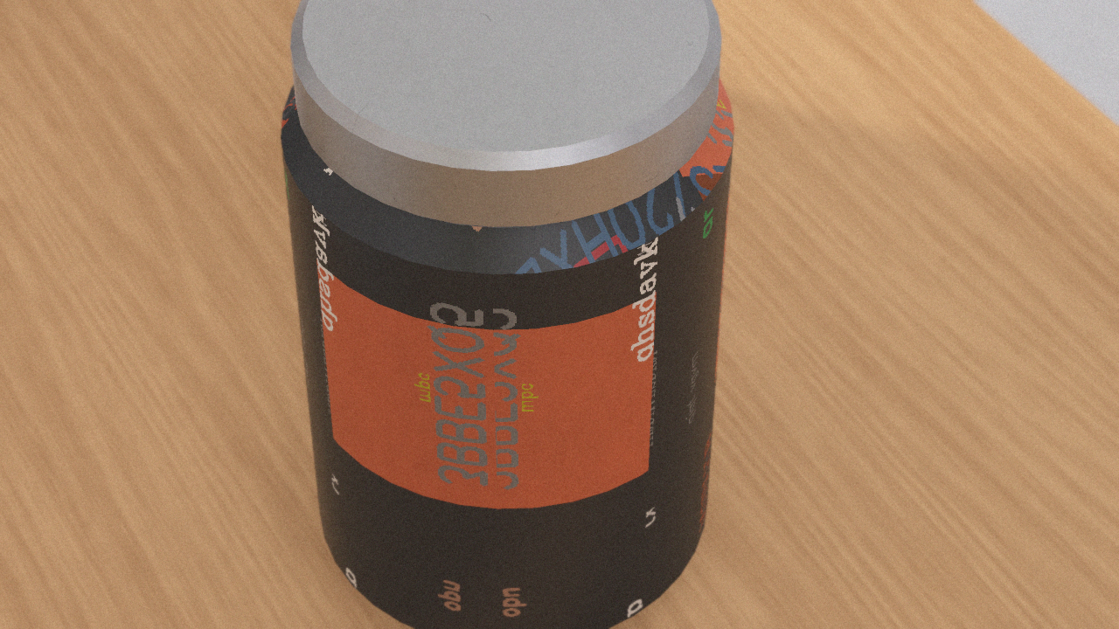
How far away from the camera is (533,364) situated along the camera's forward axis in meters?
0.37

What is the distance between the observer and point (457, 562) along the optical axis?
0.40m

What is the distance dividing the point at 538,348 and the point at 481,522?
0.04 m

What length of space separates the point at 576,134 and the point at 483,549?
0.09 metres

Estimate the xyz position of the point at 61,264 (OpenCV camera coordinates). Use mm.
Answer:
(-106, -11, 496)

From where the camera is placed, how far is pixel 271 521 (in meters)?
0.45

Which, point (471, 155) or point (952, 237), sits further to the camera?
point (952, 237)

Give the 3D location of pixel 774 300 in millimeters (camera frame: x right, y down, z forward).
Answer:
(45, -3, 489)

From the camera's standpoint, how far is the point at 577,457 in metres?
0.38

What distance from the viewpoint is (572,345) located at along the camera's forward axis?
365mm

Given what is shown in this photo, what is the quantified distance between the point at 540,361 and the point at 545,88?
0.04 m

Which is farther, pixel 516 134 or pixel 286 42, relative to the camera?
pixel 286 42

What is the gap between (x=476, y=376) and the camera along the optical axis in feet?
1.21

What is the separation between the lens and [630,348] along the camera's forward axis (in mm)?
371

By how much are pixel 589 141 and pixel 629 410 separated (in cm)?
5.6

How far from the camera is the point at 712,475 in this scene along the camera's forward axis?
45.4 cm

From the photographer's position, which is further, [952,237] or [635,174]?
[952,237]
